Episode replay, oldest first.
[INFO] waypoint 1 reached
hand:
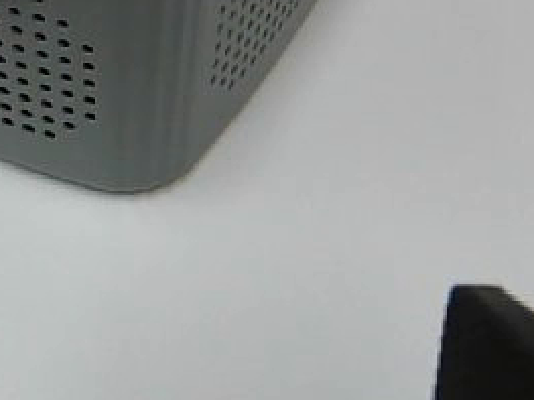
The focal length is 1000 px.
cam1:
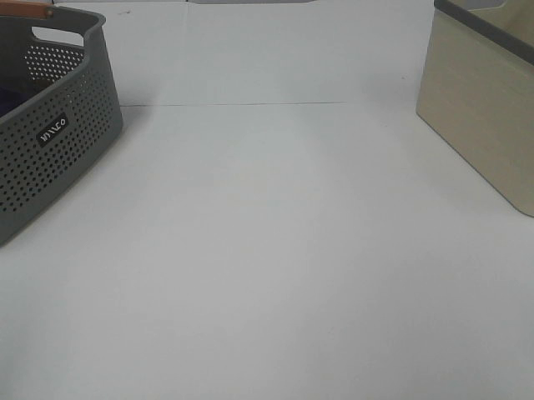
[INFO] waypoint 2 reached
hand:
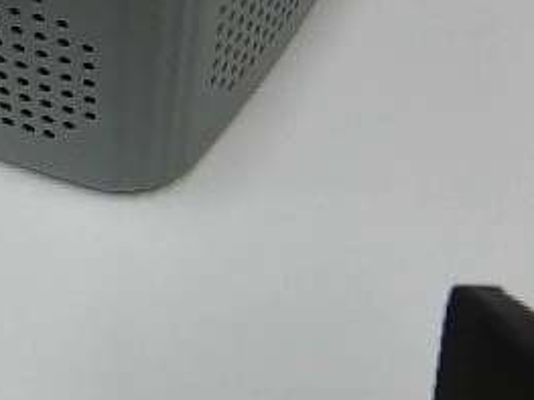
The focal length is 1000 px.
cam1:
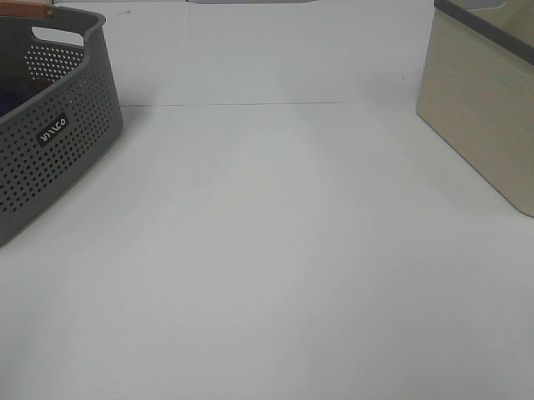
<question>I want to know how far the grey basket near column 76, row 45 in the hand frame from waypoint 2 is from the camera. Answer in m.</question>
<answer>0.383</answer>
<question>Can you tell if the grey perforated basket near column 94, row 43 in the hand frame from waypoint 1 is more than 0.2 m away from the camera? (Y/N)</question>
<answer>Y.</answer>
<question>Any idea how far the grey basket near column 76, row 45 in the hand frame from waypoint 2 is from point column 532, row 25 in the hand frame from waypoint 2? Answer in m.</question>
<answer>0.295</answer>
